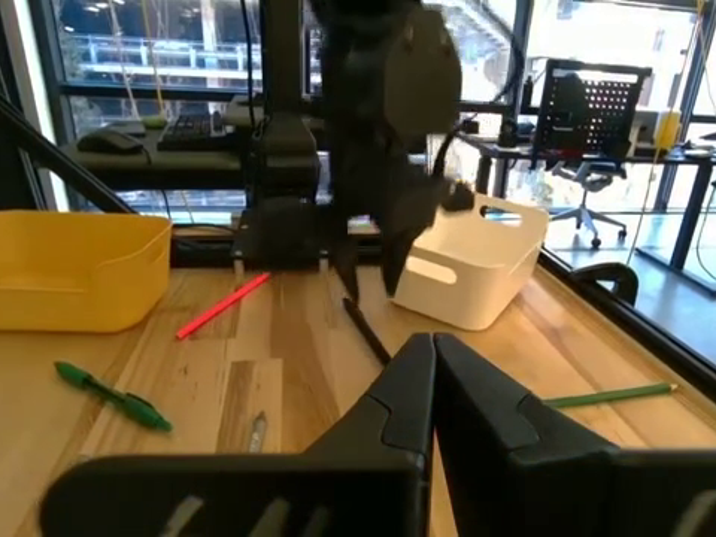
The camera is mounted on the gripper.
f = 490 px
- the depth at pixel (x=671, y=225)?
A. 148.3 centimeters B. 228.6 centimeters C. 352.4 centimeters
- C.
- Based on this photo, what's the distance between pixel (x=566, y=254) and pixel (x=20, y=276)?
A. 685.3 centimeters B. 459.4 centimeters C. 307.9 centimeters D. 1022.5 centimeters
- C.
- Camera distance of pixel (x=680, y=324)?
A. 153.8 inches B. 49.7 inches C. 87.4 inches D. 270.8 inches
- C.
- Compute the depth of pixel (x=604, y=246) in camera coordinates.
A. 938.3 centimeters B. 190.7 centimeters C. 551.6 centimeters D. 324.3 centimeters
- D.
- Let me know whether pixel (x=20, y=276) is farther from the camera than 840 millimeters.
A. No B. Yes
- A.
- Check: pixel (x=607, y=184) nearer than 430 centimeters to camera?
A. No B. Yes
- B.
